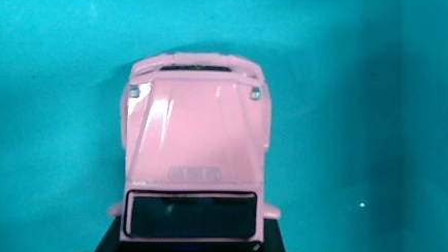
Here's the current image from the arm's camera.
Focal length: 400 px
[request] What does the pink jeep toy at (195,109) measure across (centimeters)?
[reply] 5.0
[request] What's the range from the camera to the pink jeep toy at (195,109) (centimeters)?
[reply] 13.8
